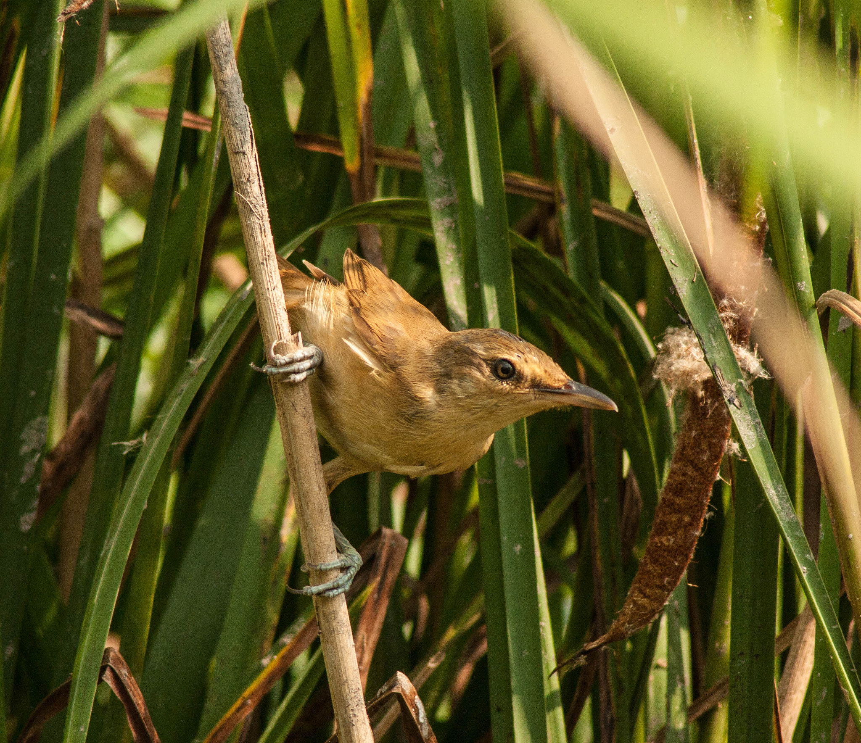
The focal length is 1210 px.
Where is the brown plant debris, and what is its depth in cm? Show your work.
Position in the image: (684, 472)
Endpoints: (583, 661), (730, 302)
Span in the image = sqrt((730 - 583)**2 + (661 - 302)**2) = 388 px
Physical span ~ 9.6 cm
Depth = focal length * physical span / span in the image = 1210 * 9.6 / 388 = 29.9 cm
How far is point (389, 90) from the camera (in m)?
0.41
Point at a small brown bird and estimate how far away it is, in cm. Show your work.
Position in the image: (408, 379)
Endpoints: (271, 356), (615, 410)
Span in the image = sqrt((615 - 271)**2 + (410 - 356)**2) = 348 px
Physical span ~ 9.9 cm
Depth = focal length * physical span / span in the image = 1210 * 9.9 / 348 = 34.4 cm
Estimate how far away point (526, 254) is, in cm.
34.4
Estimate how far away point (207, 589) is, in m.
0.38
